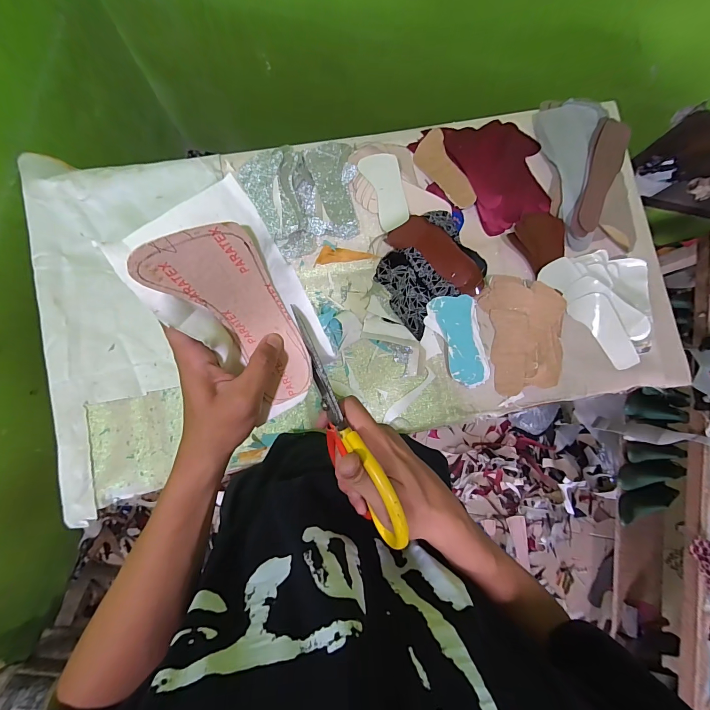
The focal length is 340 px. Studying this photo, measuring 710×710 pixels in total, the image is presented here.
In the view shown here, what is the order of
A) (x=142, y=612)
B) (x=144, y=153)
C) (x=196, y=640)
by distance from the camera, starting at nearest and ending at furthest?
(x=196, y=640) → (x=142, y=612) → (x=144, y=153)

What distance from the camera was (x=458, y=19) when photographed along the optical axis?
0.904 metres

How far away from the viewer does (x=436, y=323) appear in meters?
0.663

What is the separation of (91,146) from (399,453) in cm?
126.6

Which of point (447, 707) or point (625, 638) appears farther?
point (625, 638)

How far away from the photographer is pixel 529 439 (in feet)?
4.680

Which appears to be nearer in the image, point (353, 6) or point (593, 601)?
point (353, 6)

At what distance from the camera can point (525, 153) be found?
2.309 feet

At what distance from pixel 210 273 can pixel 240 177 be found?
52.1 centimetres

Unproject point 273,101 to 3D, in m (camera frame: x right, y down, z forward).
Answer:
(-0.265, -0.823, 1.112)

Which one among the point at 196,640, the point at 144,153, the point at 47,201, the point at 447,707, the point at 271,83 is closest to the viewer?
the point at 447,707

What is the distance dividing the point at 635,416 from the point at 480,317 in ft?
3.055

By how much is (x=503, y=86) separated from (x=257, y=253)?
1160mm

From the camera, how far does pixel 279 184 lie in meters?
0.649

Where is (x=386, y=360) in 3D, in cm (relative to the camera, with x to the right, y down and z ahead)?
(6.1, 1.1, 66.2)

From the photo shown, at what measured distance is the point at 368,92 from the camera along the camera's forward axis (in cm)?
107.4

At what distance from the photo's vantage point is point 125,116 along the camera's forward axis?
107.2cm

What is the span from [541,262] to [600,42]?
64.0 centimetres

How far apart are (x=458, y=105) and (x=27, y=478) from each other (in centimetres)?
167.5

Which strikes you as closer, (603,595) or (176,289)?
(176,289)

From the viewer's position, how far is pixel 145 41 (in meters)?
0.976

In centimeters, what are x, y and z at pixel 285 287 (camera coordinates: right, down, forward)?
(-5.5, -5.4, 27.3)

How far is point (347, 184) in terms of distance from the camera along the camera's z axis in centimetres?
67.8
